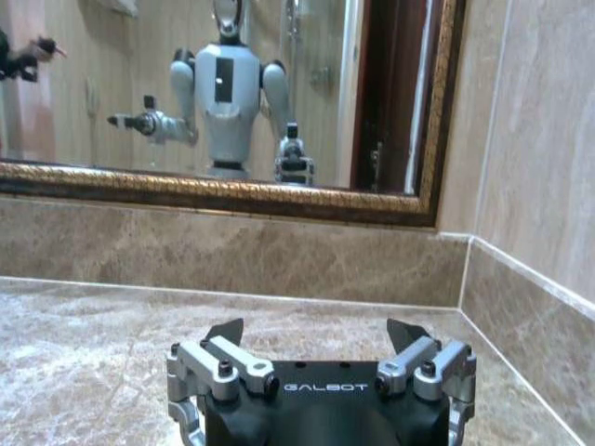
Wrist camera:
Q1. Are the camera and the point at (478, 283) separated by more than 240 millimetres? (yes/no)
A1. Yes

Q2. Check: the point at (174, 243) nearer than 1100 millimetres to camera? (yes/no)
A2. Yes

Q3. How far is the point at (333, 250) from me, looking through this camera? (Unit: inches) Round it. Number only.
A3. 23

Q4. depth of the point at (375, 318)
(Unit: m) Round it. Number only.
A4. 0.57

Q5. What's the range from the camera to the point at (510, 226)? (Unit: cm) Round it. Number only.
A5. 52

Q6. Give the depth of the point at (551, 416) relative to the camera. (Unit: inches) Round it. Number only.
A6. 16

